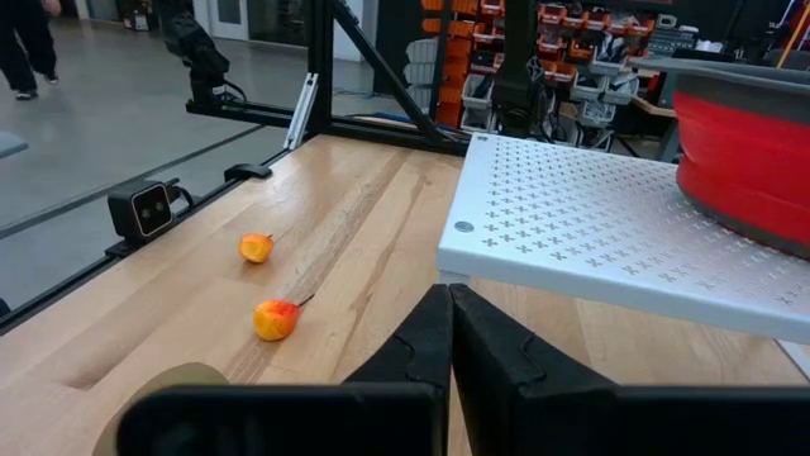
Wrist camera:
Gripper-view vertical move to the small orange fruit @ (276, 312): down
camera range to the small orange fruit @ (276, 312): 30.3 cm
required lateral move for the small orange fruit @ (276, 312): left
